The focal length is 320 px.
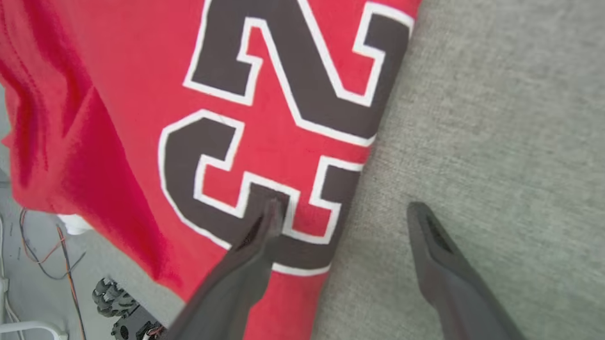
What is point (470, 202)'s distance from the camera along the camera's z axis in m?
0.094

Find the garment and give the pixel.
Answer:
(114, 110)

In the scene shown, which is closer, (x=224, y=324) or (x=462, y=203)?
(x=224, y=324)

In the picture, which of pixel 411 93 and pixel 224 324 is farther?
pixel 411 93

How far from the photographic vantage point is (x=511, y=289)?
8.9cm

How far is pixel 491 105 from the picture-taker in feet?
0.291

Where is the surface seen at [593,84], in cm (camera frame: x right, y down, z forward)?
(7.7, -2.3, 7.6)

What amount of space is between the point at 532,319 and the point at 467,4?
97mm

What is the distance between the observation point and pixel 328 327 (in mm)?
132

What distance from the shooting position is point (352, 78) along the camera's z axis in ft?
0.334

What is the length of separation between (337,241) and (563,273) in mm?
72

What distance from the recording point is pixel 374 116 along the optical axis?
104mm

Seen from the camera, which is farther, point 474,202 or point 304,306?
point 304,306

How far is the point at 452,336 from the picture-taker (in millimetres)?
66

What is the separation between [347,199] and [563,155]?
0.218ft

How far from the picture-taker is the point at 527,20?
82mm

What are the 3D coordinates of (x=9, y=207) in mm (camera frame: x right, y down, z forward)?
(-1068, 136, 1203)

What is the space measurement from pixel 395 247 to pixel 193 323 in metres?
0.070
